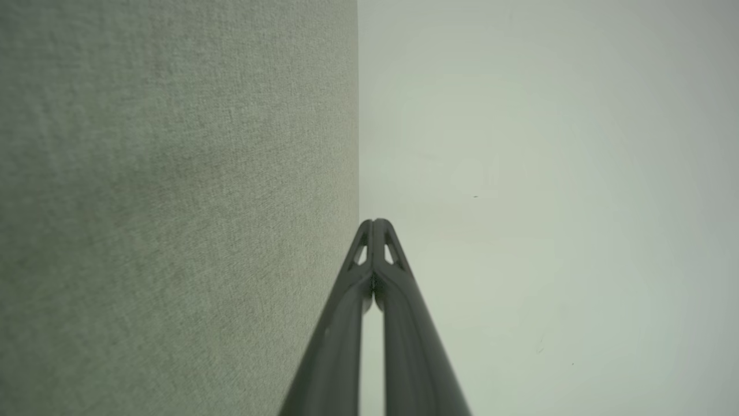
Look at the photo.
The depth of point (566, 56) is 14.6 inches.
